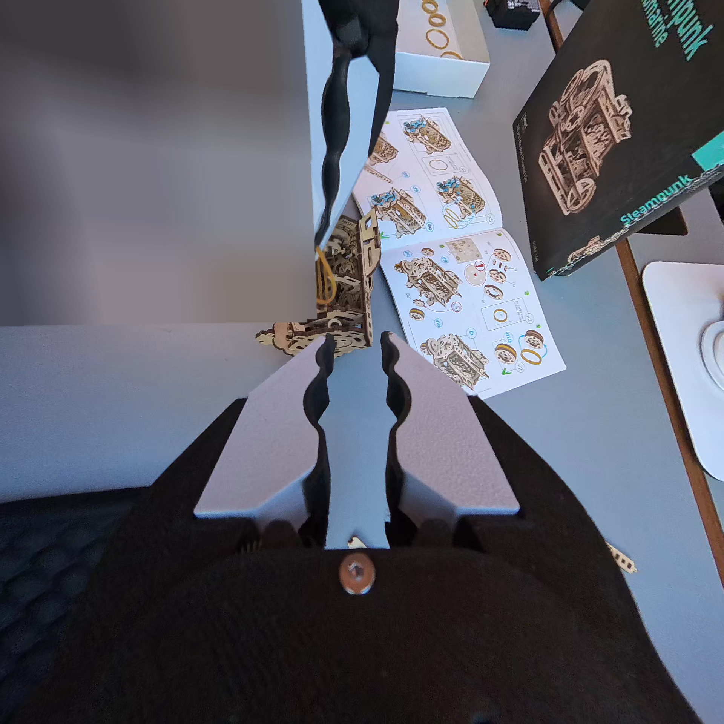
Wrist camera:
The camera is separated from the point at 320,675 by 1.6 inches.
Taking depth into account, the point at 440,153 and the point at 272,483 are 14.1 inches apart.
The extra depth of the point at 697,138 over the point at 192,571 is 4.7 inches.
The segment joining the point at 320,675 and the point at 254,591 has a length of 0.6 inches.
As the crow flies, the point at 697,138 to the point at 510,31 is 14.3 inches.
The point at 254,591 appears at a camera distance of 1.9 inches.
